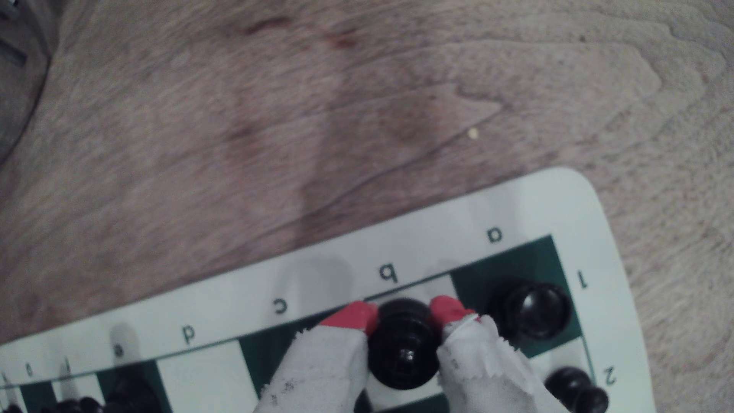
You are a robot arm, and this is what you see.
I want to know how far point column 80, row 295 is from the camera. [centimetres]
The camera is 16.0 centimetres from point column 80, row 295.
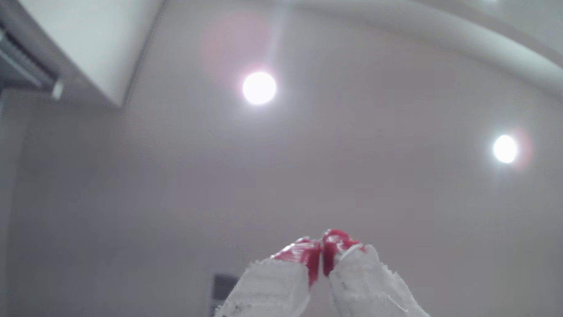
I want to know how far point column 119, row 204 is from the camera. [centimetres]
The camera is 179.2 centimetres from point column 119, row 204.
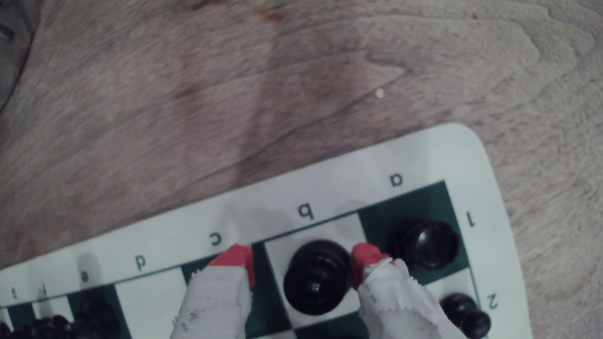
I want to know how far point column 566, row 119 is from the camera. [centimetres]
The camera is 15.3 centimetres from point column 566, row 119.
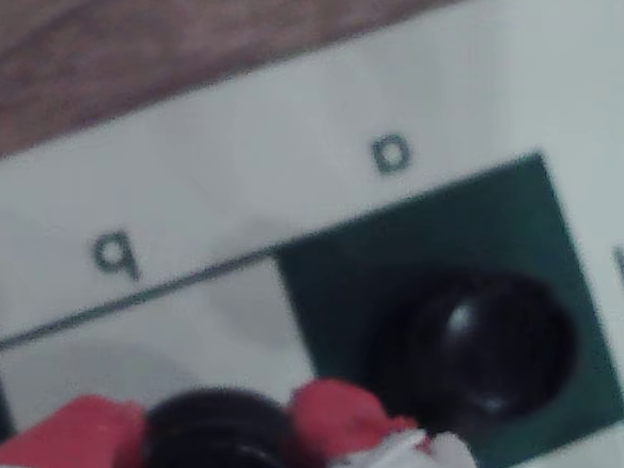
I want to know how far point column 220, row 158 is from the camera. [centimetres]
The camera is 16.9 centimetres from point column 220, row 158.
